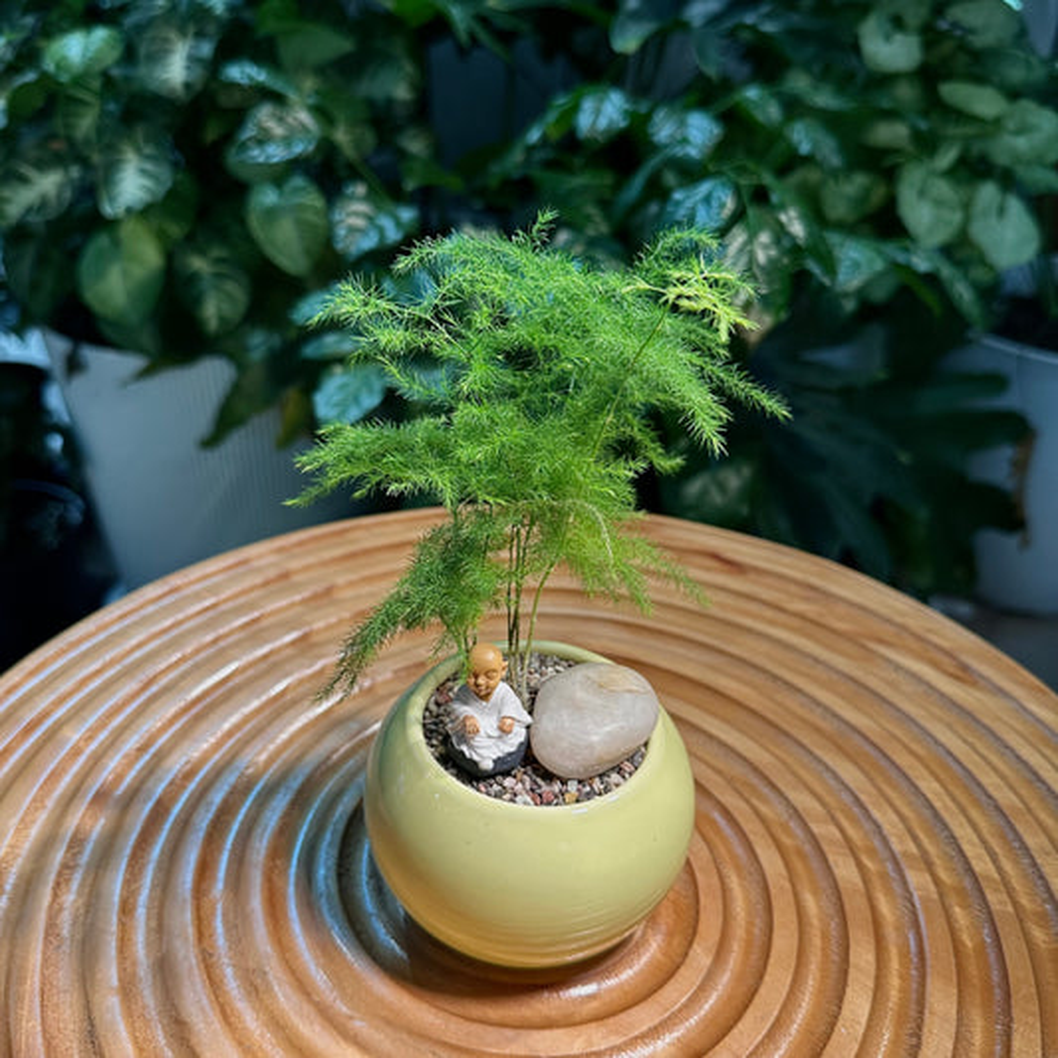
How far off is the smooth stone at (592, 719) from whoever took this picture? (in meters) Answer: 0.527
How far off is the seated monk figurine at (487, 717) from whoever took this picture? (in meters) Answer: 0.529
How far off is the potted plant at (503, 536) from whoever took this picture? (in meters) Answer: 0.533
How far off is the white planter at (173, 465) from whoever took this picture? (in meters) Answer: 1.046
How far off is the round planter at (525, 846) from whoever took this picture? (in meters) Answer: 0.510
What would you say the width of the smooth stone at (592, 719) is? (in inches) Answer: 1.8
